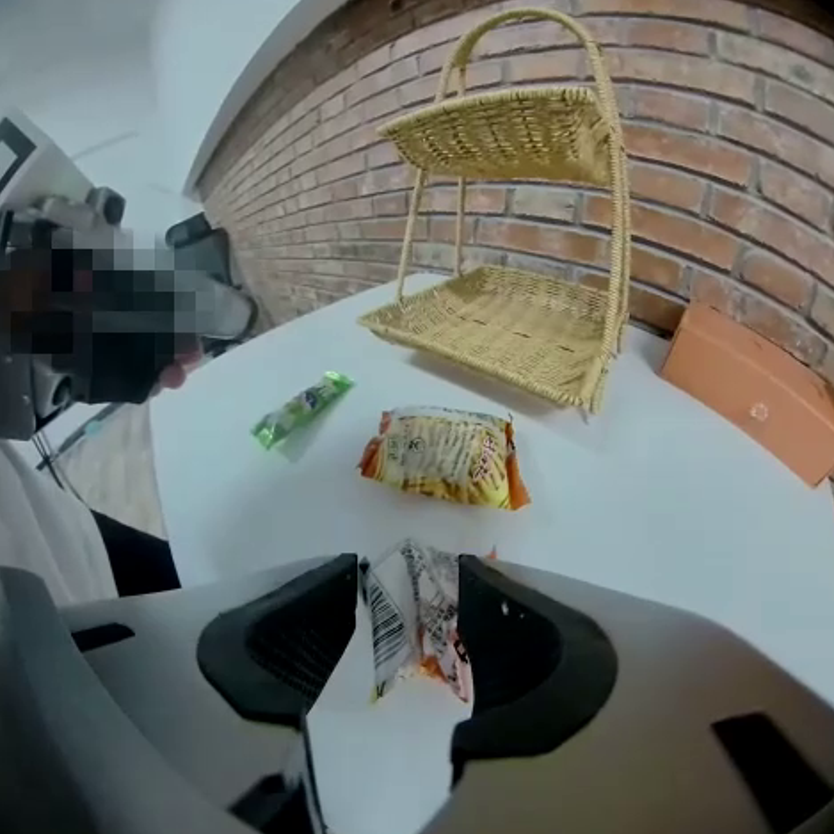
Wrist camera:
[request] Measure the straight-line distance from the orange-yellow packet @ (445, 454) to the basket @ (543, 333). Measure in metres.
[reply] 0.224 metres
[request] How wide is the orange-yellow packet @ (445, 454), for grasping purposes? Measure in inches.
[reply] 2.1 inches
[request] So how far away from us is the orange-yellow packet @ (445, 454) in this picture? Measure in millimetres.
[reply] 154 millimetres
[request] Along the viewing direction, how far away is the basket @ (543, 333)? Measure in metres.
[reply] 0.281 metres
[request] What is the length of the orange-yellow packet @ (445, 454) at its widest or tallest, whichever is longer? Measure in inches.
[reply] 3.4 inches
